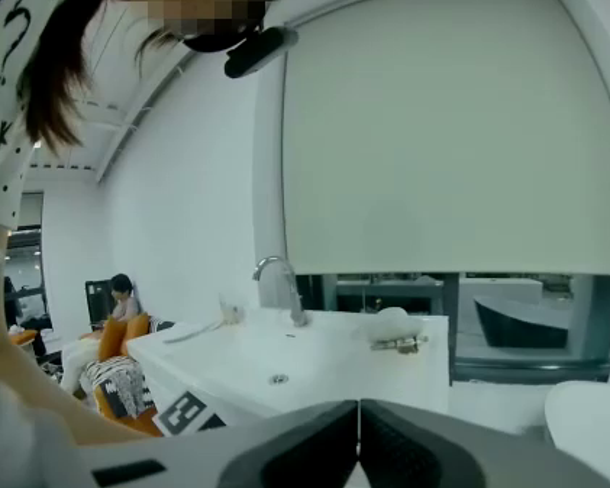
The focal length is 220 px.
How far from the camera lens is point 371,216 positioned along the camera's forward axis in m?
0.873

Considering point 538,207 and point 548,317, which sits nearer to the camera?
point 538,207

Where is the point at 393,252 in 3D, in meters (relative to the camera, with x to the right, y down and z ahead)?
(0.344, 0.027, 0.815)

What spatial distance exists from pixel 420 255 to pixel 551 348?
113.2cm

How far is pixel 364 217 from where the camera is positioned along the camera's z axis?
0.891 metres

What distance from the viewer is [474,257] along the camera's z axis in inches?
25.02

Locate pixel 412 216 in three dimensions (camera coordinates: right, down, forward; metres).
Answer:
(0.402, -0.118, 0.777)

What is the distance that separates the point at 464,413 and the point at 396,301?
2.810 ft

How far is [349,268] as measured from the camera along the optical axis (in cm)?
92.3

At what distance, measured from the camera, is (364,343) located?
56.1 cm

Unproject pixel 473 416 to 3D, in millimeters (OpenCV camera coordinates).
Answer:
(583, 616, 477)

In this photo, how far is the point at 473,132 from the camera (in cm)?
65.0

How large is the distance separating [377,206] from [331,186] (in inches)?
9.41

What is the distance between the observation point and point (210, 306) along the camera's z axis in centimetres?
118.4

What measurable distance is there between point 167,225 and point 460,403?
1.940m

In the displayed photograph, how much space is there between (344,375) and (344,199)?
2.374 feet

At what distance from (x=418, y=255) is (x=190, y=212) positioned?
1241 millimetres

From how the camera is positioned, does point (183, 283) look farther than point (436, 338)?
Yes

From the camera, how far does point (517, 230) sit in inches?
21.56

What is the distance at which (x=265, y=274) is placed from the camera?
3.394 feet

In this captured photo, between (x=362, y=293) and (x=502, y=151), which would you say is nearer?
(x=502, y=151)
